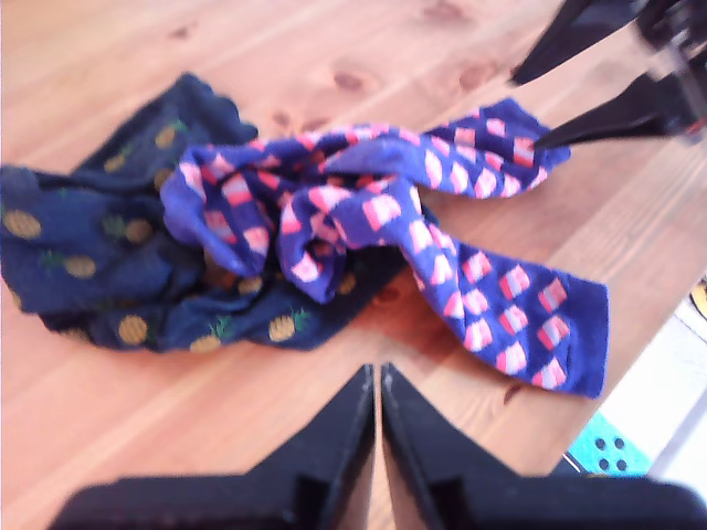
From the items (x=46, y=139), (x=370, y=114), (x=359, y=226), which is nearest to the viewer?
(x=359, y=226)

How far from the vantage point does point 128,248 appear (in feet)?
0.899

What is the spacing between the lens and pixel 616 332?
0.341 meters

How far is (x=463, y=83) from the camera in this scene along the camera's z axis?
42.1 cm

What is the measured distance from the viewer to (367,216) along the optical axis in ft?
0.822

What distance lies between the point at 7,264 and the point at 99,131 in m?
0.137

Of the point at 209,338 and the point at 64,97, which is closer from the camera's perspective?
the point at 209,338

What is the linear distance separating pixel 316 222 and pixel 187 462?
0.145 m

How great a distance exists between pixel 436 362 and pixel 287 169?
0.491 feet

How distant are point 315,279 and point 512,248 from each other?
0.157 metres

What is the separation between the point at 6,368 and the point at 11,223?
0.087 meters

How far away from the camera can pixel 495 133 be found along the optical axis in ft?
1.192

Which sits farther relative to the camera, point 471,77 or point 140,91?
point 471,77

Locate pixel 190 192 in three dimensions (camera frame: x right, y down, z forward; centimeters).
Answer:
(-9.0, -4.2, 26.5)

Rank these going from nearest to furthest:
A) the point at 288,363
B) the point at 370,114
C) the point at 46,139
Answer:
1. the point at 288,363
2. the point at 46,139
3. the point at 370,114

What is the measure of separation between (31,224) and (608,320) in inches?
12.94

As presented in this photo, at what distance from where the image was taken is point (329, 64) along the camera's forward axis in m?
0.408

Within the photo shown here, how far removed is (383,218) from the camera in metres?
0.251

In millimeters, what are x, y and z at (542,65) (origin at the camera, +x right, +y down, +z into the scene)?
(115, -130, 318)

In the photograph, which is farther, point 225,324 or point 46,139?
point 46,139

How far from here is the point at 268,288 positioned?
11.29 inches

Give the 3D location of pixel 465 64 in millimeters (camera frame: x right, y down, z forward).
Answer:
(90, -178, 432)

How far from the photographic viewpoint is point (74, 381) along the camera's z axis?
10.85 inches
